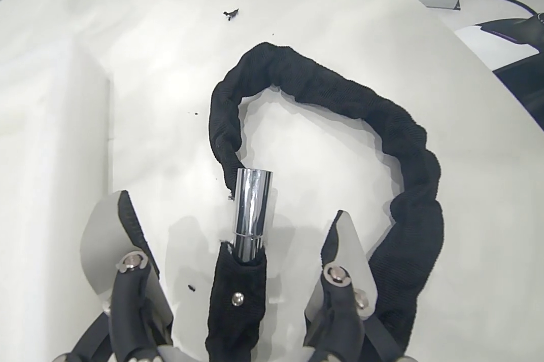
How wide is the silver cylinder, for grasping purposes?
1.5 cm.

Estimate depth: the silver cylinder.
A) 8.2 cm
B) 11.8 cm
B

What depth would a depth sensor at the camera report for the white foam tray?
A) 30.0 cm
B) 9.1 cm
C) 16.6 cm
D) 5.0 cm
C

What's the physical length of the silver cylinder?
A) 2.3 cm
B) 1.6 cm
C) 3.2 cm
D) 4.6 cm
D

